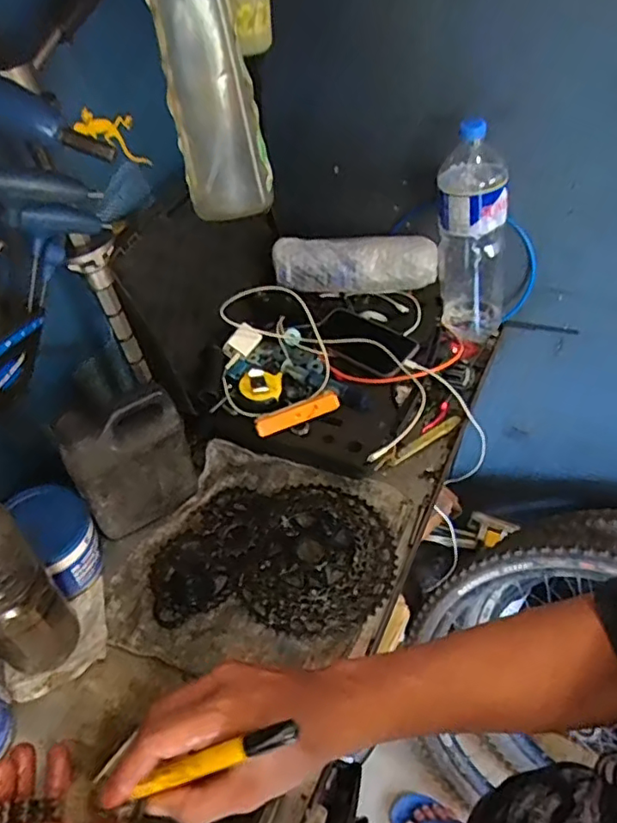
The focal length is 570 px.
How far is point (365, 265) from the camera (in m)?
0.870
